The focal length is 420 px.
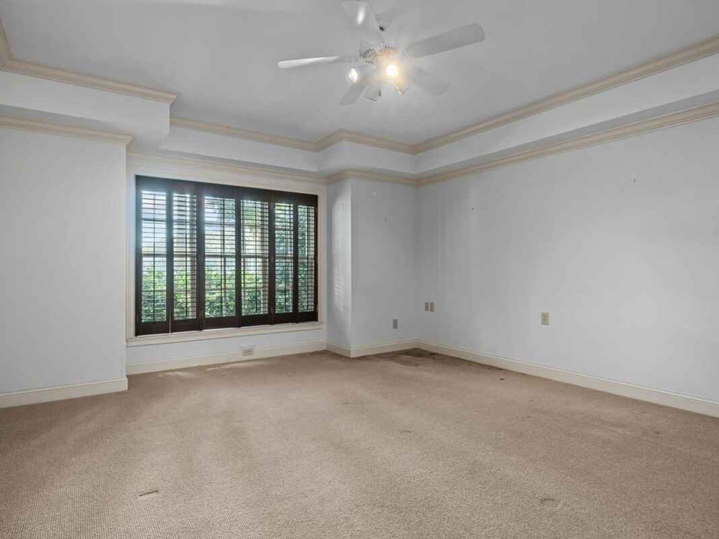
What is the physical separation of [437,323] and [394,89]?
3.20 meters

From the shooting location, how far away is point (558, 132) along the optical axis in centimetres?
403

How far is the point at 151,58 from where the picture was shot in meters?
3.32

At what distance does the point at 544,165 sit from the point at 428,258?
80.4 inches

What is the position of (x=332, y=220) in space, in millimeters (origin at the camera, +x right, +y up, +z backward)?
(-368, 687, -5925)

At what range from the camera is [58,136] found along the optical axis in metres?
3.86

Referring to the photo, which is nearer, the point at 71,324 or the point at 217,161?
the point at 71,324

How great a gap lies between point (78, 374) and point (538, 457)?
394 cm

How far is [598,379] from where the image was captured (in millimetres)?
4056

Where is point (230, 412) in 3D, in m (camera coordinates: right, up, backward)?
(-1.06, -1.18, -3.49)

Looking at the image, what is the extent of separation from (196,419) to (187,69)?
2829mm

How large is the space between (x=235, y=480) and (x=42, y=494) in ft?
3.27

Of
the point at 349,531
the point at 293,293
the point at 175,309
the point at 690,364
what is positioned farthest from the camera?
the point at 293,293

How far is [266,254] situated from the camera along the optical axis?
555cm

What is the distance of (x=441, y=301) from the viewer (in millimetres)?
5795

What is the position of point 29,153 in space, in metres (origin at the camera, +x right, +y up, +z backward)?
(-2.90, 1.02, -3.76)

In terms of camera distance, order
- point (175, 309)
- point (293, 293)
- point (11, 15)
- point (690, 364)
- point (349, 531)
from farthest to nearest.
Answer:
point (293, 293) → point (175, 309) → point (690, 364) → point (11, 15) → point (349, 531)

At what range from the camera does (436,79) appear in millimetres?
3011

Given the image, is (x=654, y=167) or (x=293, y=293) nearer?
(x=654, y=167)

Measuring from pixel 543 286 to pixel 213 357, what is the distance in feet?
12.8

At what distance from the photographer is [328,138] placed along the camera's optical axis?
17.3ft

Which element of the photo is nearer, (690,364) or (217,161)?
(690,364)

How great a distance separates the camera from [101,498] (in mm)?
2235
